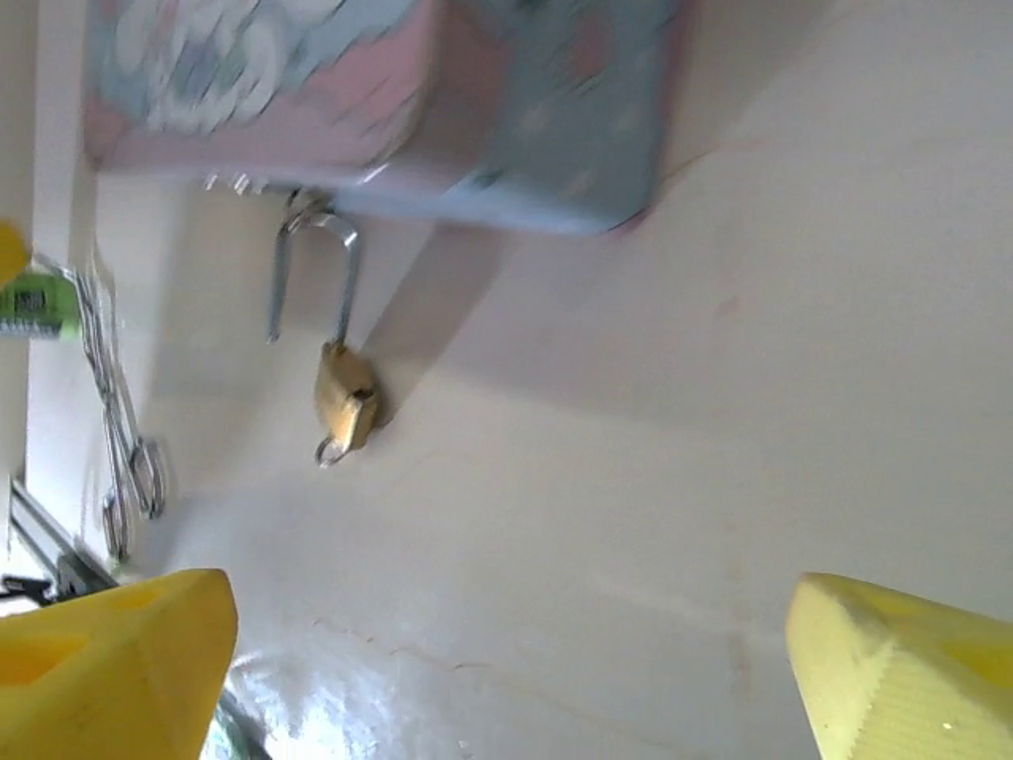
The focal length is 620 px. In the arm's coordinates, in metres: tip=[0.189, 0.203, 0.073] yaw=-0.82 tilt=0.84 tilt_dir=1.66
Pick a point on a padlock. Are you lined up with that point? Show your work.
Padlock: pixel (345, 395)
Spot straight below the gripper: (691, 534)
Offset right in the picture ≈ -0.113 m
Offset up in the picture ≈ 0.030 m
Picture right, in the arm's axes = (cos(yaw), sin(yaw)) = (cos(-0.82), sin(-0.82)) = (0.682, -0.731)
Picture up, in the arm's axes = (-sin(yaw), cos(yaw)) = (0.731, 0.682)
Move = offset right × picture right + offset up × picture up = -0.113 × (0.682, -0.731) + 0.030 × (0.731, 0.682) = (-0.055, 0.103) m
Target = tip + move = (0.189, 0.203) + (-0.055, 0.103) = (0.134, 0.306) m
Distance to move = √((-0.055)² + 0.103²) = 0.117 m
Lined up (within 0.02 m)? 0.117 ≥ 0.02, so no
